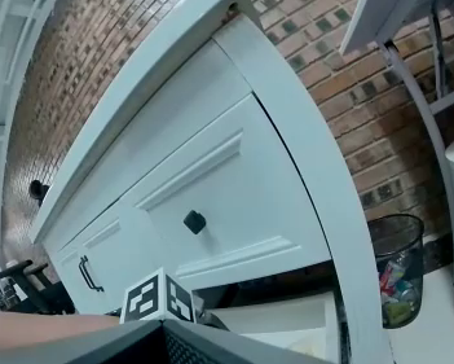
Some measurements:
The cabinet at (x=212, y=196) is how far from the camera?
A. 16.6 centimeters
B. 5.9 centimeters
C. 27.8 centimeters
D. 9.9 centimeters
C.
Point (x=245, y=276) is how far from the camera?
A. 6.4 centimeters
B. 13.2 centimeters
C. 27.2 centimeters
C.
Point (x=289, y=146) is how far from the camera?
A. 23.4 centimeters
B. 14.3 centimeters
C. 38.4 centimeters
A.
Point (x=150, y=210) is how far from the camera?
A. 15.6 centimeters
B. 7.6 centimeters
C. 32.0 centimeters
C.
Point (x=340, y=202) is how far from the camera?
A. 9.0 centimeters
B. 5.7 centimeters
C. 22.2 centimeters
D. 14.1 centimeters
C.
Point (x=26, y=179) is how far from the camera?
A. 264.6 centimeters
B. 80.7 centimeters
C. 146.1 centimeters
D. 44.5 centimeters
C.
